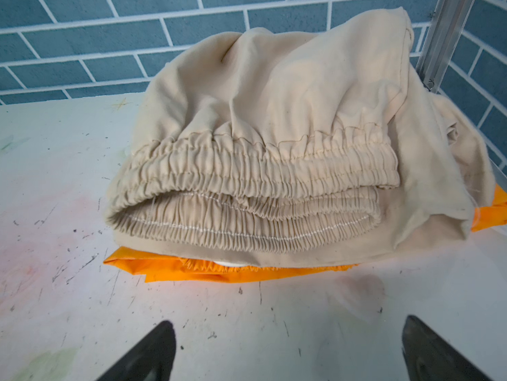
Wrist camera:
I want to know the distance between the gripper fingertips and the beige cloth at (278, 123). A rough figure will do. About 11 centimetres straight-line.
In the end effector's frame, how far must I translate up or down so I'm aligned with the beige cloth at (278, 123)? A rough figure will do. The gripper should go 6 centimetres up.
